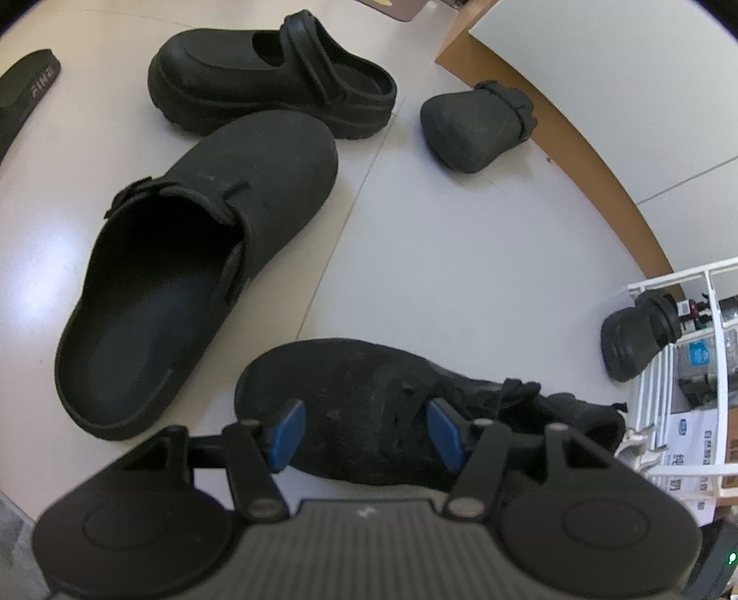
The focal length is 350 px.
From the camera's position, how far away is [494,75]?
434 millimetres

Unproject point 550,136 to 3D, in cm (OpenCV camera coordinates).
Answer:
(34.5, -35.5, 49.9)

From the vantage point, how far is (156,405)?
7.10 inches

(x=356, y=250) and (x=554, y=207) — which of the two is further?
(x=554, y=207)

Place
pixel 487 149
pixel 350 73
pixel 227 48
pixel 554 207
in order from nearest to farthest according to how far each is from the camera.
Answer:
pixel 227 48, pixel 350 73, pixel 487 149, pixel 554 207

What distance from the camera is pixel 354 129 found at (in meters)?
0.311

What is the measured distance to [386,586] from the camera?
4.0cm

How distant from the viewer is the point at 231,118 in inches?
9.59

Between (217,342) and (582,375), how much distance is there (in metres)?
0.481

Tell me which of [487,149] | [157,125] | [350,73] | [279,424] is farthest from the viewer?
[487,149]

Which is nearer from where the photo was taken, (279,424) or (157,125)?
(279,424)

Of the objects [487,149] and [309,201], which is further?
[487,149]

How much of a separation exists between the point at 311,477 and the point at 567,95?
647mm

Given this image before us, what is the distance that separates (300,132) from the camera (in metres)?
0.226

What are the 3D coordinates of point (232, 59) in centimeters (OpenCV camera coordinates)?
(-11.1, -22.2, 20.4)

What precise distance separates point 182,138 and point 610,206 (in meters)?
0.777

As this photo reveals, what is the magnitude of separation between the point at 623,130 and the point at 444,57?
1.122ft

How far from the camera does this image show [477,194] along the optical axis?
0.401 metres

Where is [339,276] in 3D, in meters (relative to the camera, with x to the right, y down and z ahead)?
(-0.022, -0.043, 0.291)

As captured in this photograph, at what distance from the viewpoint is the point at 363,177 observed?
0.326 m

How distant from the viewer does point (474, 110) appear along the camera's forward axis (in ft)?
1.124

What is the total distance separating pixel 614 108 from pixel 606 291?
0.343 m

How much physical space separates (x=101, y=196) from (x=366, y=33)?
468 mm
